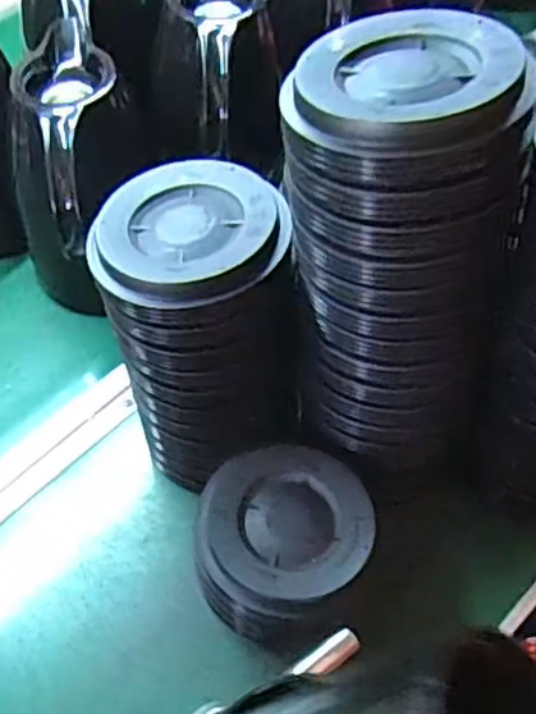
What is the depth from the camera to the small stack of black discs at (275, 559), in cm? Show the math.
Opposite edges: (285, 444), (285, 650)
Real span across the line of sight ≈ 14.4 cm
Apparent span = 650 − 444 = 206 px
Focal length ≈ 780 px
Depth = focal length × real span ÷ apparent span = 780 × 14.4 ÷ 206 = 54.5 cm
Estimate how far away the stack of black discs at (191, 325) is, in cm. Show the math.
Opposite edges: (164, 163), (259, 446)
Real span across the line of sight ≈ 20.9 cm
Apparent span = √((259 − 164)² + (446 − 163)²) = 299 px
Depth = focal length × real span ÷ apparent span = 780 × 20.9 ÷ 299 = 54.5 cm
